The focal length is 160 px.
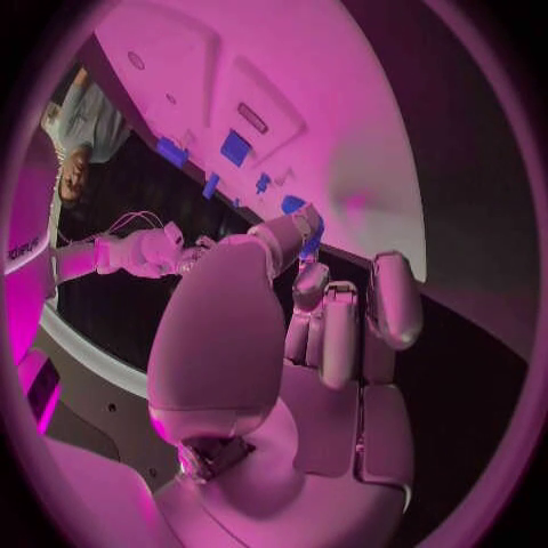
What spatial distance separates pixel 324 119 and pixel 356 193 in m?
0.06

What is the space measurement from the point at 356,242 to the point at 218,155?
20.3cm

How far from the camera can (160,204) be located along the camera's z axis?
0.62 meters

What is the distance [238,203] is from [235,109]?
9.04 inches

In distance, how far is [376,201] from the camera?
9.5 cm

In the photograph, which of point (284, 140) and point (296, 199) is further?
point (296, 199)

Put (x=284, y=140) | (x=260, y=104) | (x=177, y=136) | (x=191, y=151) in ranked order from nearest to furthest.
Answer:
(x=260, y=104), (x=284, y=140), (x=177, y=136), (x=191, y=151)

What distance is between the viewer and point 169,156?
22.8 centimetres

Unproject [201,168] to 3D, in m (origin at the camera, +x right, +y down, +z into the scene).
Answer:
(-0.173, -0.203, 0.303)

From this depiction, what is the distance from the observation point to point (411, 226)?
0.283 feet

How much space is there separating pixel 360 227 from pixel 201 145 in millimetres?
234

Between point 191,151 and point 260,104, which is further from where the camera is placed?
point 191,151

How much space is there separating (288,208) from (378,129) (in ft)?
0.45

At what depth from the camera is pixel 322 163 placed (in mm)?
99

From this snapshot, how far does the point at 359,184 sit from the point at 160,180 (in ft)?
2.88

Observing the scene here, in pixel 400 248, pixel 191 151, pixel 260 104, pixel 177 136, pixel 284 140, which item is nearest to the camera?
pixel 260 104

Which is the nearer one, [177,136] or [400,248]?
[400,248]

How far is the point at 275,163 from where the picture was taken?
13.3cm

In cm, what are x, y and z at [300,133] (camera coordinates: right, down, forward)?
(1.6, -7.5, 8.4)

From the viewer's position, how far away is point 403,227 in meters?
0.09

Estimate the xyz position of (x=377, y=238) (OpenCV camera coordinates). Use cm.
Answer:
(10.1, -3.1, 13.2)

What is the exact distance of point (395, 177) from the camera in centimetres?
6.6

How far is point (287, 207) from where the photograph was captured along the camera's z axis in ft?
0.61
